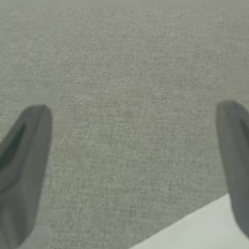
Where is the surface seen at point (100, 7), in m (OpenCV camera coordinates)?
(-0.024, -0.113, 0.398)

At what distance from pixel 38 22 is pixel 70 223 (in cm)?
22.5

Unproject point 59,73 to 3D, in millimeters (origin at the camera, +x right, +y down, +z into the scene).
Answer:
(-46, -37, 299)

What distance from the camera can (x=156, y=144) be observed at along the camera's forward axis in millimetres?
238

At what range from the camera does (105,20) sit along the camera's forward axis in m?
0.371

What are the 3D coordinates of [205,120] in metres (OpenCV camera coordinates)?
(0.049, -0.002, 0.249)

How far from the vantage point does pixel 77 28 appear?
35.7 centimetres

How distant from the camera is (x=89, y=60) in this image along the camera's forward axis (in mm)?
312

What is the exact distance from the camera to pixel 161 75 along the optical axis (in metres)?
0.289

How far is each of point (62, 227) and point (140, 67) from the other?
13.5 centimetres

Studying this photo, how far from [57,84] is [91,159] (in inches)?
3.04

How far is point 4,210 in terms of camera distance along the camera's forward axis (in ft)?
0.261

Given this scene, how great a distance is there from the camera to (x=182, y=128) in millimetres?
246

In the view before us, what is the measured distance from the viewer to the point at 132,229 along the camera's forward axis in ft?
0.655

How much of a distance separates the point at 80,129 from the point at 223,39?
5.73 inches

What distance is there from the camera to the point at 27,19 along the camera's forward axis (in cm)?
38.0
